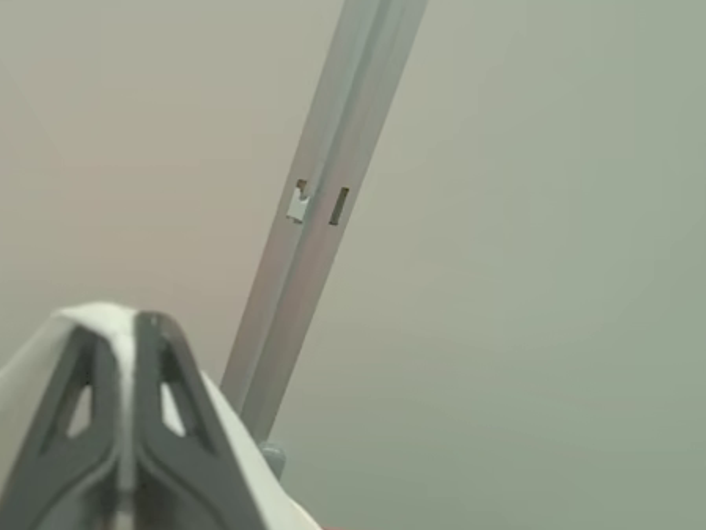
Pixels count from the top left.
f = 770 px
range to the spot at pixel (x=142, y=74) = 50.0 centimeters
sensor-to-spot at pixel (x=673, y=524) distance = 89.3 centimeters
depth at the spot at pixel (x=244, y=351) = 59.5 centimeters
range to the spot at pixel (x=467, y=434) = 72.5 centimeters
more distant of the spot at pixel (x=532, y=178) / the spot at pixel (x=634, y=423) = The spot at pixel (x=634, y=423)
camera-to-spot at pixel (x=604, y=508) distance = 83.8 centimeters
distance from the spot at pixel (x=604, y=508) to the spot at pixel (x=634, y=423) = 9.5 centimeters
